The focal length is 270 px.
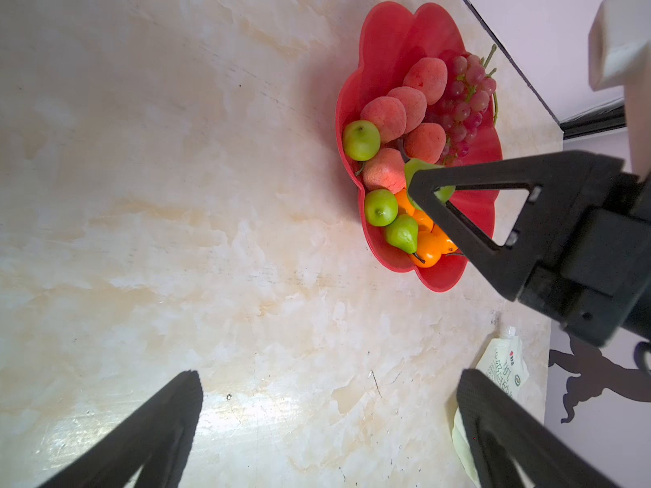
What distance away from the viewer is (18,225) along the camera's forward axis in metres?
0.14

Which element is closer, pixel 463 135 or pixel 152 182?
pixel 152 182

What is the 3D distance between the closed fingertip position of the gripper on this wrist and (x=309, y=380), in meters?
0.16

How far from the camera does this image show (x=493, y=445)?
8.1cm

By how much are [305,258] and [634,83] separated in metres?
0.21

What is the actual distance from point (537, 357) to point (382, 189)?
0.54 metres

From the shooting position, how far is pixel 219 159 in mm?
193

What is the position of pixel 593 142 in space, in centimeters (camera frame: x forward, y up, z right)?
(62.5, 22.4, 62.7)

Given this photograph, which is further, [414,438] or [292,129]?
[414,438]

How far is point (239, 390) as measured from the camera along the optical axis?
20.8 centimetres

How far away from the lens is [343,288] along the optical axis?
26.2 cm

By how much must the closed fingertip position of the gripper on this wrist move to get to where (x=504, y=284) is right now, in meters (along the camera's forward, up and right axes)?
(0.034, 0.029, 0.086)

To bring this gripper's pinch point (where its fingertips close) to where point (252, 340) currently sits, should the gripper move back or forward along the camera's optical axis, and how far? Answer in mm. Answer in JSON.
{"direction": "forward", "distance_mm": 116}

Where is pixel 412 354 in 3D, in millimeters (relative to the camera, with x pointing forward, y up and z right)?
(323, -120, 102)

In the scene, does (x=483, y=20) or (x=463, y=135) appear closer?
(x=463, y=135)

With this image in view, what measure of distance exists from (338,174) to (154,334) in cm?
18.5

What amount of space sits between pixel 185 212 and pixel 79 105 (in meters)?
0.08

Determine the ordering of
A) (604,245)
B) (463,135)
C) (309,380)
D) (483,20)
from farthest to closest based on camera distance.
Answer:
(483,20), (463,135), (309,380), (604,245)

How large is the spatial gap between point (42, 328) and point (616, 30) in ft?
1.01

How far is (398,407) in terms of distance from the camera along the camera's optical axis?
12.28 inches

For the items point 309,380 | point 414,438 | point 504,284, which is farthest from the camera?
point 414,438

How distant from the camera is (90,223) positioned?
0.510 ft

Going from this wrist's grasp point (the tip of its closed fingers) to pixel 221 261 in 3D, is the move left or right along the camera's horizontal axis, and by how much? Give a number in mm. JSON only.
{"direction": "left", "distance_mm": 75}

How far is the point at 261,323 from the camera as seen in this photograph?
8.53 inches

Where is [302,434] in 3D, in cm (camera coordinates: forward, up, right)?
(24.2, -15.3, -1.9)

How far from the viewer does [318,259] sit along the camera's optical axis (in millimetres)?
244

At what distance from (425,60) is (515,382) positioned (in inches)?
19.19
